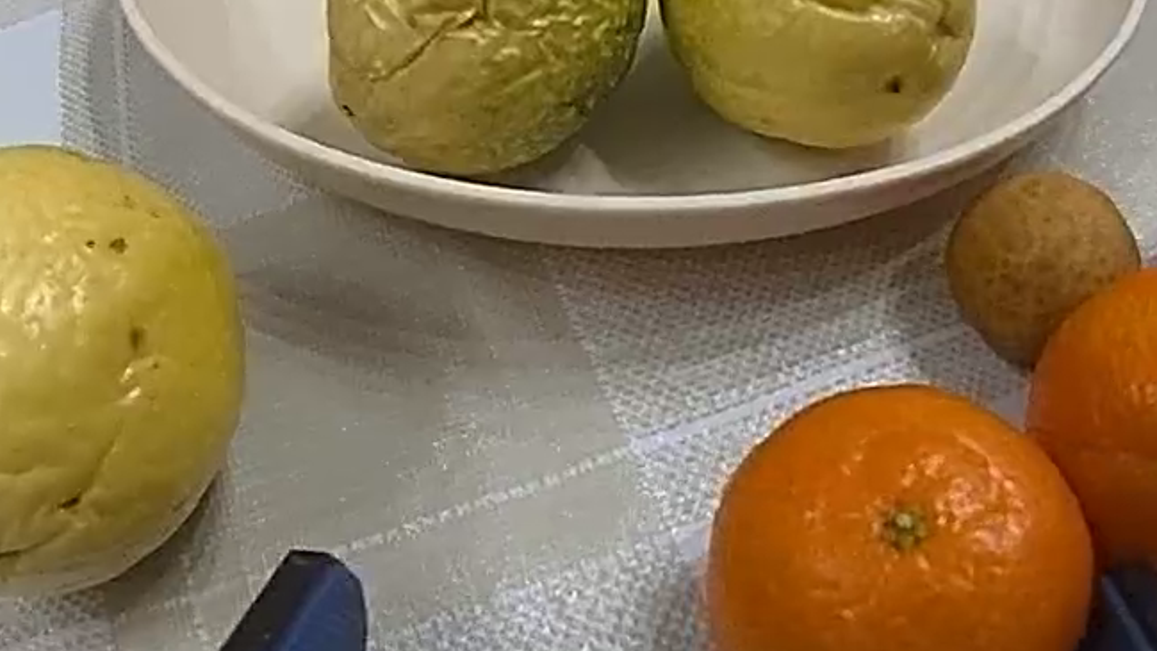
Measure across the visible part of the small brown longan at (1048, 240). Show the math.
Real span ≈ 3.1 cm
Opposite edges: (966, 318), (1102, 191)
Span in pixels = √((1102 − 966)² + (318 − 191)²) = 186 px
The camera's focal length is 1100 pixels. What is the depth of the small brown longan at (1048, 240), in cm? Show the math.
Distance from the camera = focal length × real span ÷ span in pixels = 1100 × 3.1 ÷ 186 = 18.3 cm
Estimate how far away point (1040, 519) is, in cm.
11.9
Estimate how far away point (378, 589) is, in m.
0.152
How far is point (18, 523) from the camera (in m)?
0.110
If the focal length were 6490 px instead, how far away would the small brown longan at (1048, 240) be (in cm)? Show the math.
Distance from the camera = focal length × real span ÷ span in pixels = 6490 × 3.1 ÷ 186 = 108.2 cm
